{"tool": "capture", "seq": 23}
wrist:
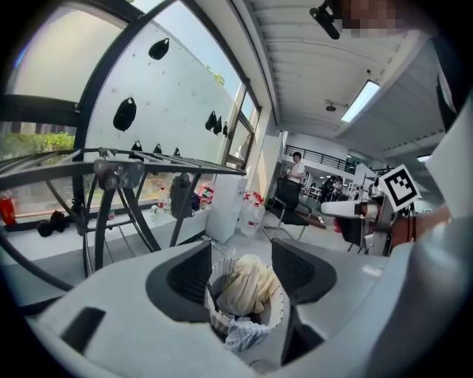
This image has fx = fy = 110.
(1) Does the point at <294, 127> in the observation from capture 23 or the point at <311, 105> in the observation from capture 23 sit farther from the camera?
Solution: point at <294, 127> in the observation from capture 23
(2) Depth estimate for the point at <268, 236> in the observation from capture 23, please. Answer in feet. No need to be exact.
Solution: 5
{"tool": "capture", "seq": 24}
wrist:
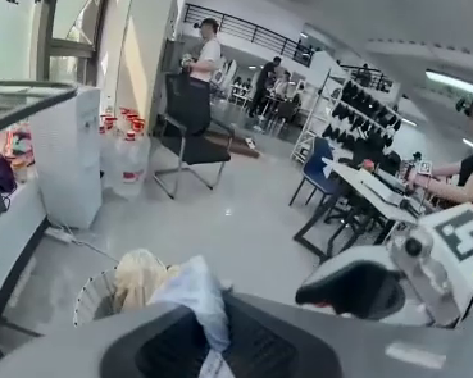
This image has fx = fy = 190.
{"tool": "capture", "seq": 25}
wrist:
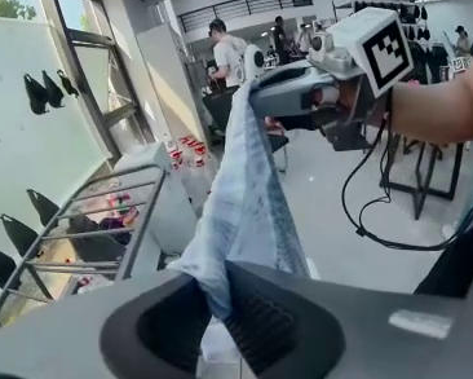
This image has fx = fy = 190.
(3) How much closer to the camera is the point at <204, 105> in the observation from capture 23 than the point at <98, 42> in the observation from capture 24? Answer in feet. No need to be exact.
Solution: 1
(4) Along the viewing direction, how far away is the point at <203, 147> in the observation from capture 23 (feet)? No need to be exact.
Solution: 4
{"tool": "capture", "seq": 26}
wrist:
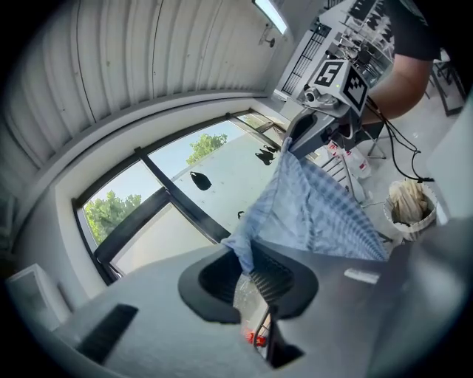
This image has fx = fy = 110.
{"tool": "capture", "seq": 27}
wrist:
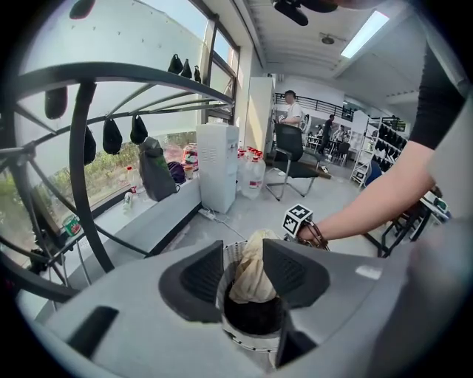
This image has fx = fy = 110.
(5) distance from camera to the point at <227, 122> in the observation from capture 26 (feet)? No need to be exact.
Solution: 6
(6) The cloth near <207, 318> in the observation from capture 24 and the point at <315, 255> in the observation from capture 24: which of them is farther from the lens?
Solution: point at <315, 255> in the observation from capture 24
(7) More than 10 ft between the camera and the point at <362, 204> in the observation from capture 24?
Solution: no
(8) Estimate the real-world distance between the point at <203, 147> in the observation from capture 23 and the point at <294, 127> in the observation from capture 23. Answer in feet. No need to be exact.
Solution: 10
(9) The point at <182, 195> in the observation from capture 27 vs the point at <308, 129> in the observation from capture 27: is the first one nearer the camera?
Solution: yes
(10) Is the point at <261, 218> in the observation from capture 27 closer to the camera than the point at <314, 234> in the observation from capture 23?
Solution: yes
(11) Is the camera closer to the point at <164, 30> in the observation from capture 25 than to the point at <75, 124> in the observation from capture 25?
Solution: no
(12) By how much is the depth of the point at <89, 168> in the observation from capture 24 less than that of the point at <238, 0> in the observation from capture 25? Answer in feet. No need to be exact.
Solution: 13
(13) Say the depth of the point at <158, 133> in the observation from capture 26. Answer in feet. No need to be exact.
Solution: 4
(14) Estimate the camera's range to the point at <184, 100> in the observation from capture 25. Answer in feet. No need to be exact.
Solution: 7
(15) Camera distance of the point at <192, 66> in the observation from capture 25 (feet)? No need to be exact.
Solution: 8
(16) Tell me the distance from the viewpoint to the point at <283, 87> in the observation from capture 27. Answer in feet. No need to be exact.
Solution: 17
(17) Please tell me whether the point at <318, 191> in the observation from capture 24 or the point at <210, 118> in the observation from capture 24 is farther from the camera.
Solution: point at <318, 191> in the observation from capture 24
